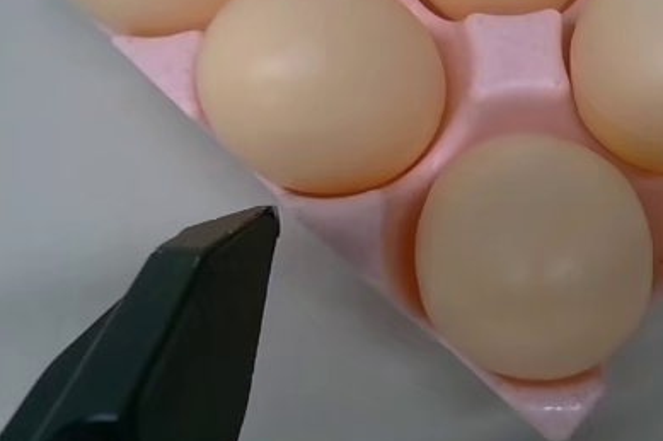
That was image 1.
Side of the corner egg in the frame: right.
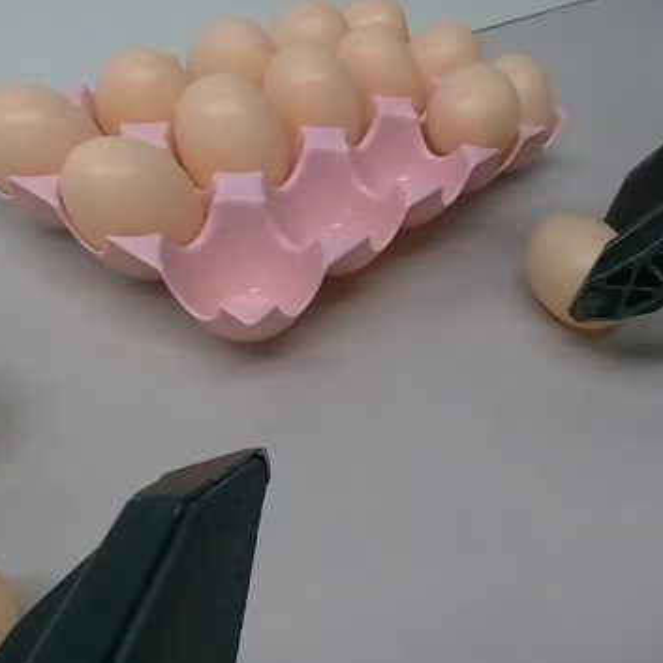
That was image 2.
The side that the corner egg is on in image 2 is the left.
